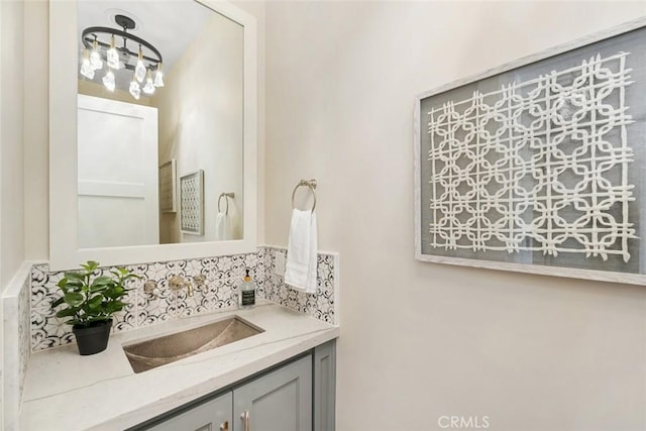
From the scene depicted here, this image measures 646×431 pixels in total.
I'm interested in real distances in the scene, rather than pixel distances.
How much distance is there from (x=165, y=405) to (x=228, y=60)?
1.53 m

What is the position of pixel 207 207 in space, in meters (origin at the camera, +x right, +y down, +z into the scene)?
(-0.57, -0.04, 1.46)

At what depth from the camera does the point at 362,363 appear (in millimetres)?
1185

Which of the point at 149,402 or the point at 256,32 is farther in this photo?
the point at 256,32

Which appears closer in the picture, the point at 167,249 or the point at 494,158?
the point at 494,158

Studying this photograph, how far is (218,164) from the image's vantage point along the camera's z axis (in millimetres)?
1499

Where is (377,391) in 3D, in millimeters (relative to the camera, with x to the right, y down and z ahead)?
(208, 678, 1134)

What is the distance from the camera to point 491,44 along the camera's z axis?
0.83 meters

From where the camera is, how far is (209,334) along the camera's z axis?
52.3 inches

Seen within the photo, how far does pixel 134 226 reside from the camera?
4.11 ft

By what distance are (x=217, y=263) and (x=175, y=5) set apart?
4.05ft

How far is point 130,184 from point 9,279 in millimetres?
605

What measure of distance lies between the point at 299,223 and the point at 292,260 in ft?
0.58

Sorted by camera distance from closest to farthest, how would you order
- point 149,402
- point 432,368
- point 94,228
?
1. point 149,402
2. point 432,368
3. point 94,228

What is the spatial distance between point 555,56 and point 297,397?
1372mm

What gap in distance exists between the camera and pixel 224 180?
1.52 metres

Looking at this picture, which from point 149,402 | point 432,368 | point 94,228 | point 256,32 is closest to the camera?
point 149,402

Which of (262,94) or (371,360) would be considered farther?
(262,94)

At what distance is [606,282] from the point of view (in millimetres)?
656

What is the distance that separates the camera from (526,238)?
2.50ft

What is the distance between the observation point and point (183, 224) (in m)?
1.38

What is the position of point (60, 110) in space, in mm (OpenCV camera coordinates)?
(-959, -383, 1071)

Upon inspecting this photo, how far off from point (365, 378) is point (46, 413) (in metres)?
0.97
